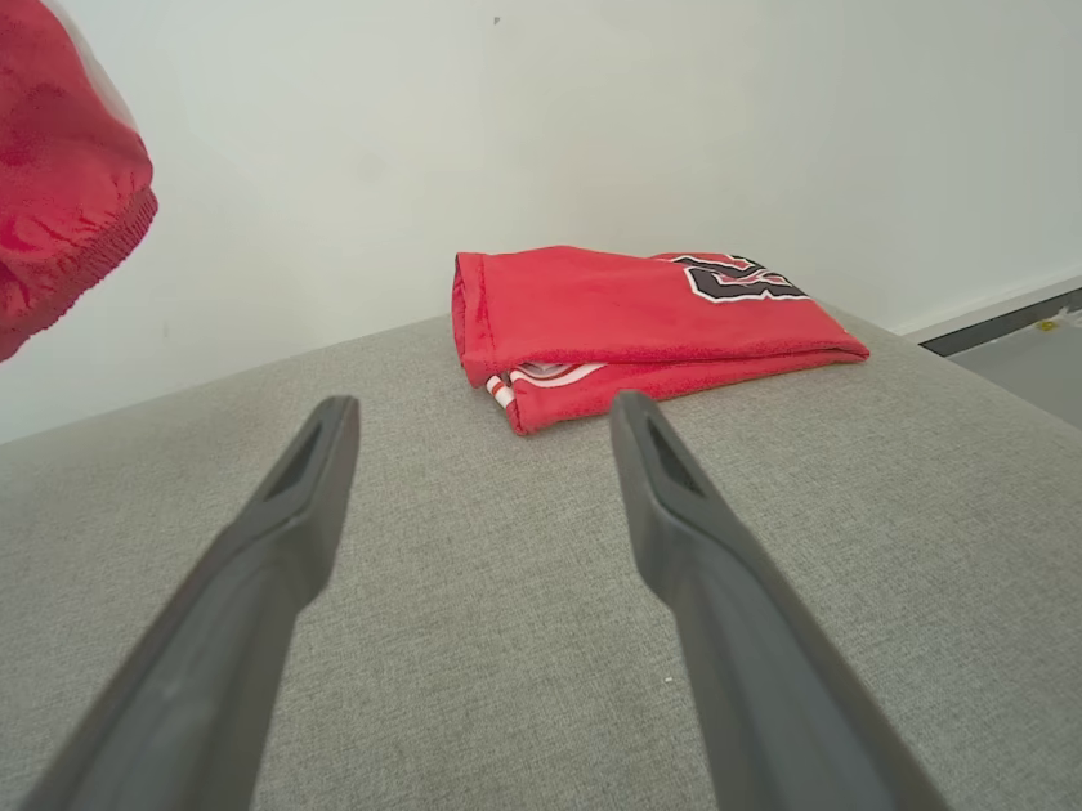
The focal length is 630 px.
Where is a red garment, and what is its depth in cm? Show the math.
Location: (584, 323)
Edge pixels: (457, 346), (830, 319)
Size in the image = √((830 − 457)² + (346 − 319)²) = 374 px
Real size ≈ 21.5 cm
Distance = focal length × real size / size in the image = 630 × 21.5 / 374 = 36.2 cm
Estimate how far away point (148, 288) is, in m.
0.591
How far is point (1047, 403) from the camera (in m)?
0.750
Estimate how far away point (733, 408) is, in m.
0.319
